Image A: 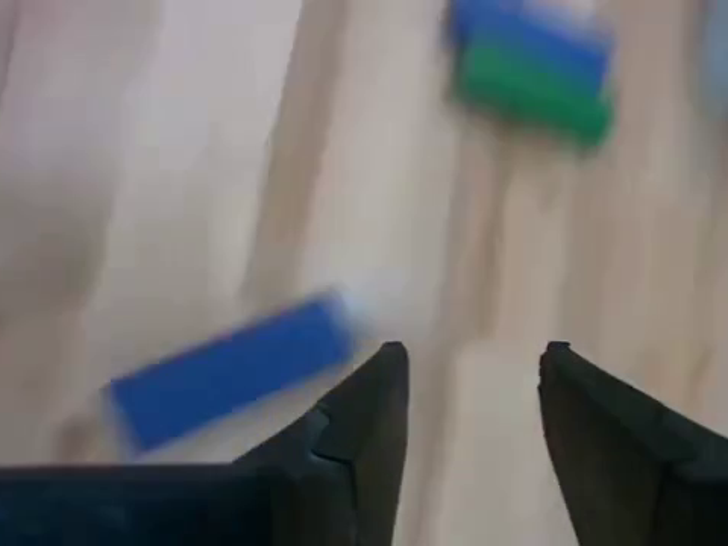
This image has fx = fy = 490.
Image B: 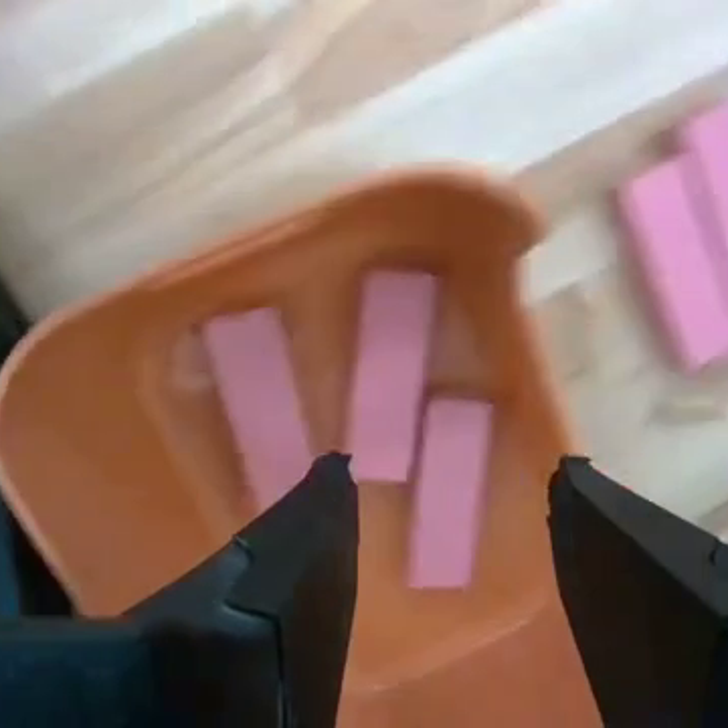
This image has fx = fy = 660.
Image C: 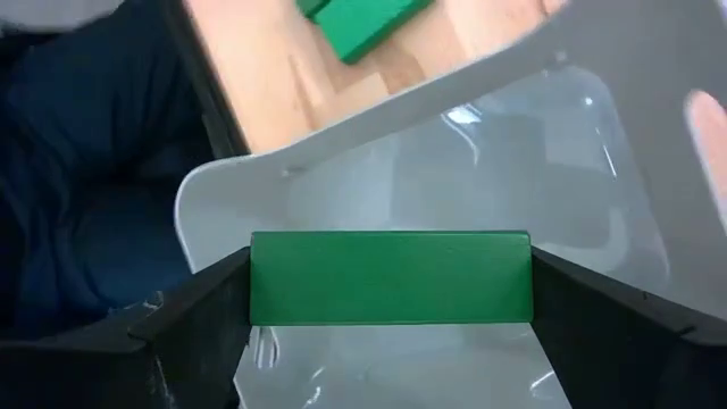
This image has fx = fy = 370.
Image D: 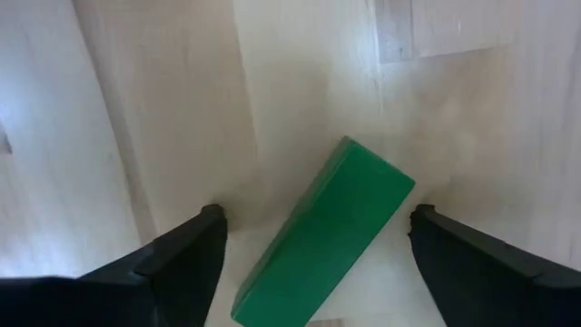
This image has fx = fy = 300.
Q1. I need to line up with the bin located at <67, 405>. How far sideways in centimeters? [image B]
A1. 9.9 cm left, roughly.

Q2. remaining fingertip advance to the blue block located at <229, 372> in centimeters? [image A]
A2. Roughly 4.9 cm ahead of the tips.

